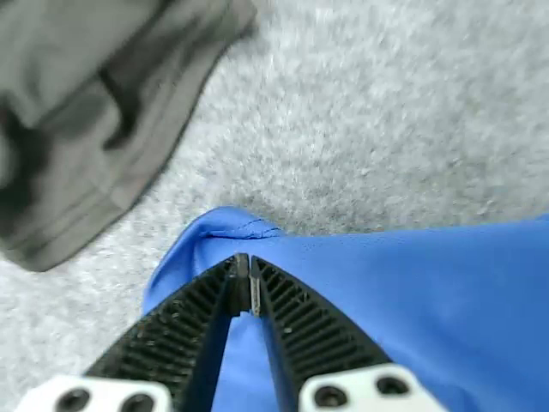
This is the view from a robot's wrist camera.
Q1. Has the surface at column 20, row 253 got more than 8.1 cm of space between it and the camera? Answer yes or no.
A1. Yes

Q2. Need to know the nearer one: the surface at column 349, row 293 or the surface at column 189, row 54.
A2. The surface at column 349, row 293 sits closer.

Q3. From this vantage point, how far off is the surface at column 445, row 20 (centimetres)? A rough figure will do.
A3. About 17 cm.

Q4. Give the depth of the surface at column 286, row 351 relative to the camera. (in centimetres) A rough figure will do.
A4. Its depth is about 9 cm.

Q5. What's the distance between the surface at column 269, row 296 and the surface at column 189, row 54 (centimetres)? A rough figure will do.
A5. The distance is about 12 cm.

